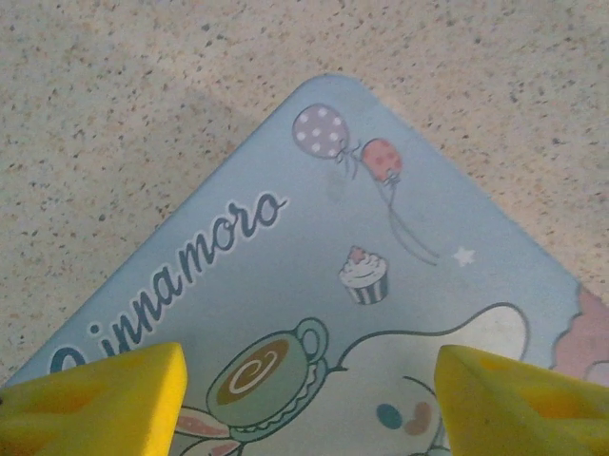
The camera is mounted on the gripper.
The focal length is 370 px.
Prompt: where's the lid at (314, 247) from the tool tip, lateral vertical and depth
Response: 0 inches to the right, then 1 inch up, then 1 inch forward

